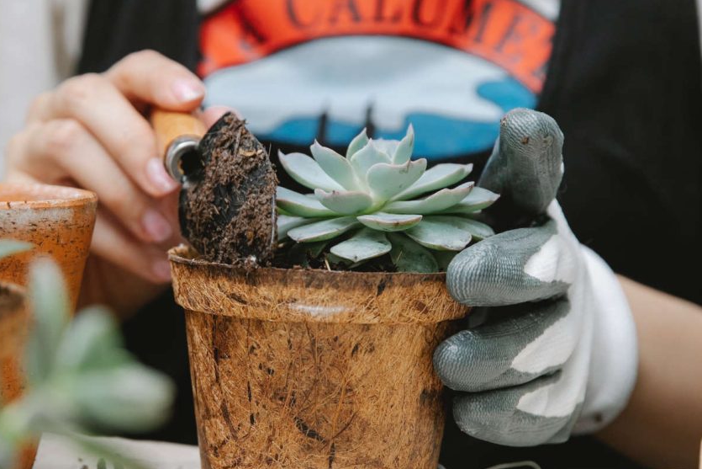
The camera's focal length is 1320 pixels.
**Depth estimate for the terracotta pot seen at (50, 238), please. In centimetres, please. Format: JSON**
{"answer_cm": 50.8}

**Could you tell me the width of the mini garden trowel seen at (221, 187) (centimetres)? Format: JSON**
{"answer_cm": 3.8}

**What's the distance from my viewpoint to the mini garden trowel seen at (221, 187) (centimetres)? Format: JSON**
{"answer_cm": 50.0}

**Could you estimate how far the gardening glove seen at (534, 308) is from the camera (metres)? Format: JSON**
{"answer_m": 0.522}

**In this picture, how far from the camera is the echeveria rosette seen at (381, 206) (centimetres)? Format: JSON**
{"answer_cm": 50.7}

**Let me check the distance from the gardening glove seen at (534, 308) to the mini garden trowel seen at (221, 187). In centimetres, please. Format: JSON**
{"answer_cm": 13.3}

